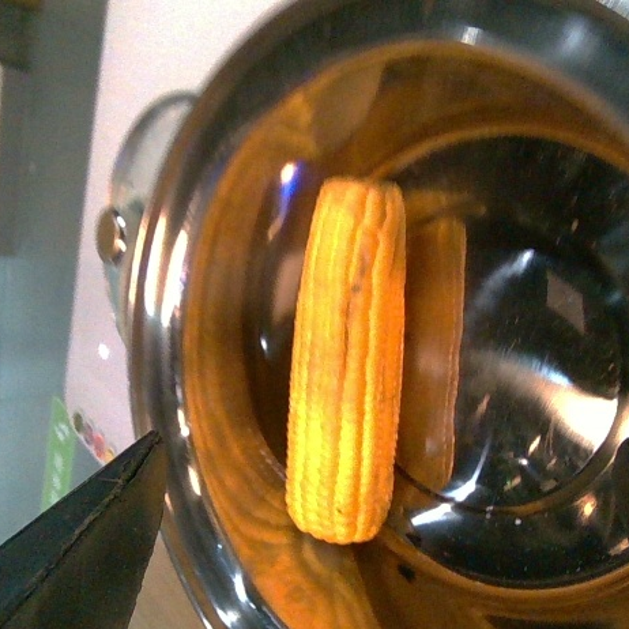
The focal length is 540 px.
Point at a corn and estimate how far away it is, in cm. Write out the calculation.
Position in the image: (347, 357)
Endpoints: (332, 543), (362, 181)
Apparent span = sqrt((362 - 332)^2 + (543 - 181)^2) = 363 px
Physical span ≈ 15.2 cm
Depth = focal length * physical span / apparent span = 540 * 15.2 / 363 = 22.6 cm
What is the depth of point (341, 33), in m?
0.155
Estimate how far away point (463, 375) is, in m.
0.242
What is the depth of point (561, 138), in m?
0.189
